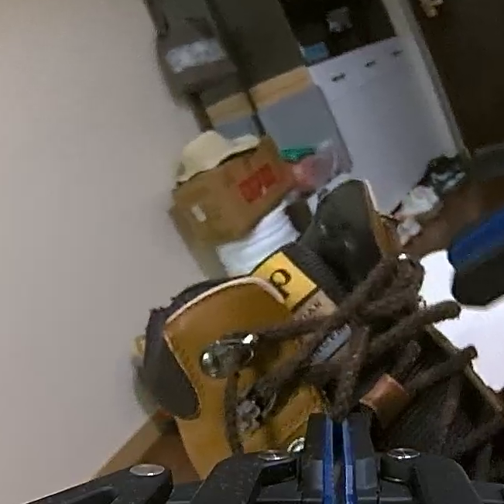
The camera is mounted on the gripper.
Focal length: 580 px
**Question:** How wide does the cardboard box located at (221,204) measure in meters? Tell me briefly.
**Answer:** roughly 0.28 m

